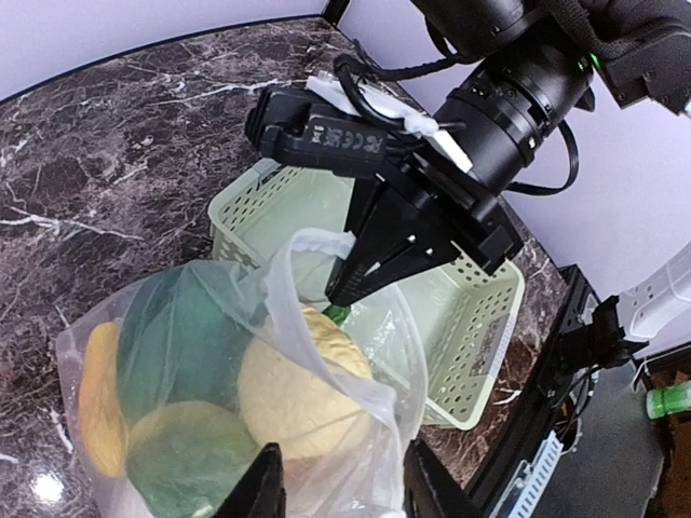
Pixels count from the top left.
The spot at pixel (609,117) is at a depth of 18 in.
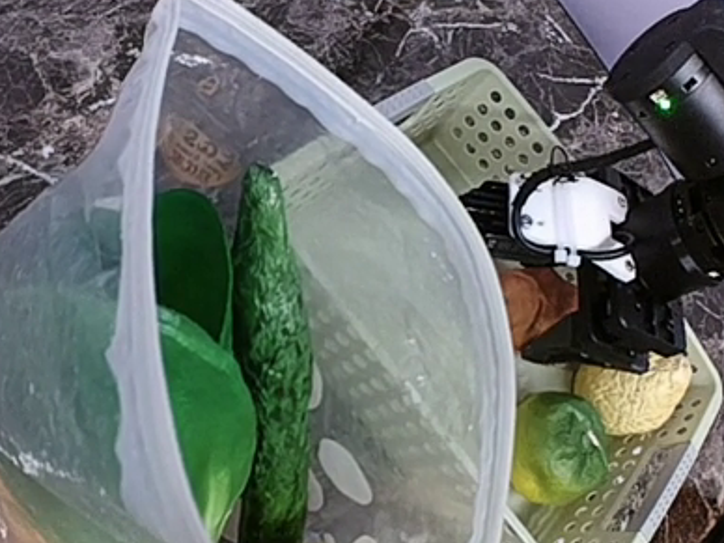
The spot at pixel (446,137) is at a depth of 18 in.
